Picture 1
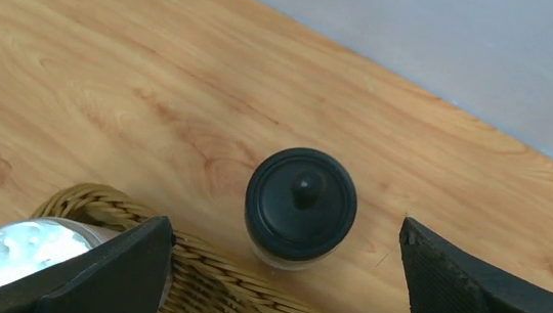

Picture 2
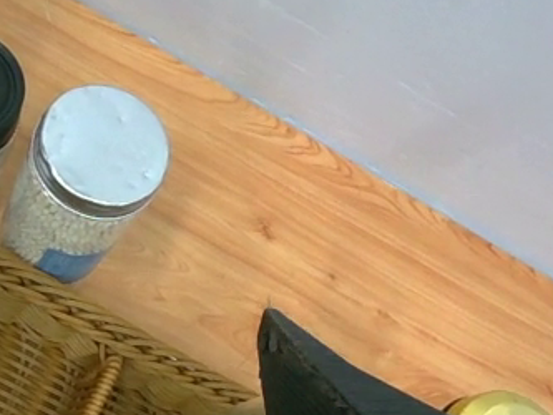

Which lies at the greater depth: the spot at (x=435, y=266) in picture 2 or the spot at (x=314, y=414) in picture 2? spot at (x=435, y=266) in picture 2
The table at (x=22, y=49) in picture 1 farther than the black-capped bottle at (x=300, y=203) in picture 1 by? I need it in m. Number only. 0.161
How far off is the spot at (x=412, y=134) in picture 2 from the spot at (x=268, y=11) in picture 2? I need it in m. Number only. 0.134
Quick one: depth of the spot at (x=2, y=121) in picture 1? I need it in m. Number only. 0.364
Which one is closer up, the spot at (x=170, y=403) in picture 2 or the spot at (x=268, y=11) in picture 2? spot at (x=170, y=403) in picture 2
